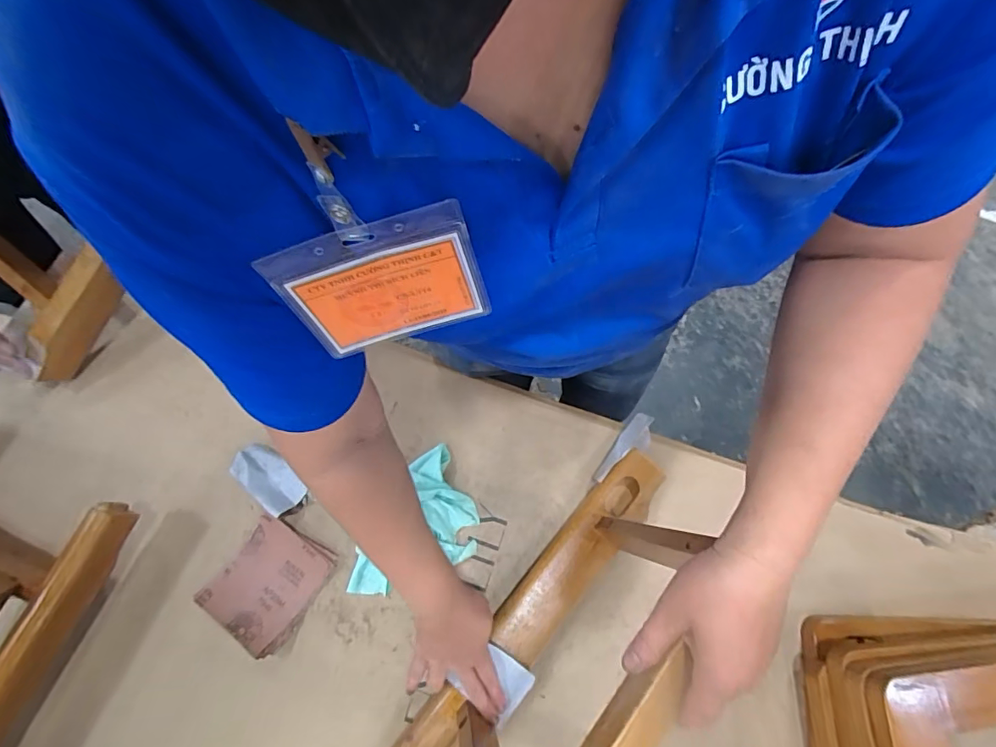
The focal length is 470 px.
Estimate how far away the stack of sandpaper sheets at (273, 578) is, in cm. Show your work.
Opposite edges: (315, 541), (233, 637)
Real size ≈ 16.2 cm
Size in pixels = √((315 − 233)² + (637 − 541)²) = 126 px
Depth = focal length × real size / size in pixels = 470 × 16.2 / 126 = 60.4 cm
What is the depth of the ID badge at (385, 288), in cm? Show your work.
Opposite edges: (265, 282), (465, 222)
Real size ≈ 11.2 cm
Size in pixels = √((465 − 265)² + (282 − 222)²) = 209 px
Depth = focal length × real size / size in pixels = 470 × 11.2 / 209 = 25.2 cm
